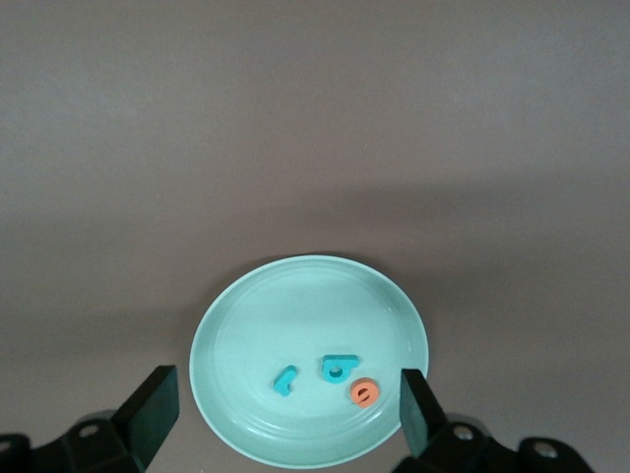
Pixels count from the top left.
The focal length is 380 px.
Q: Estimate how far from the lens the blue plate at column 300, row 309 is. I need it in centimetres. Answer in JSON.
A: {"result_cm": 32.6}
